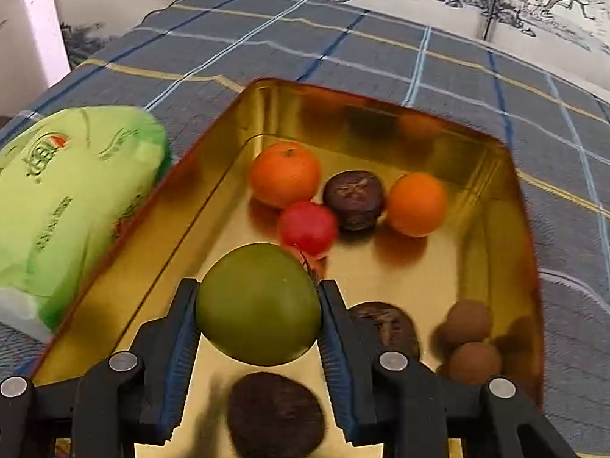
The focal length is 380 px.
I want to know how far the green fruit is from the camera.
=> The green fruit lies at roughly 9.4 cm from the camera.
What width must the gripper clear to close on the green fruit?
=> A gripper closing on the green fruit needs an opening of about 3.6 cm.
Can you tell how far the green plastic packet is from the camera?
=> The image puts the green plastic packet at a depth of 14.7 cm.
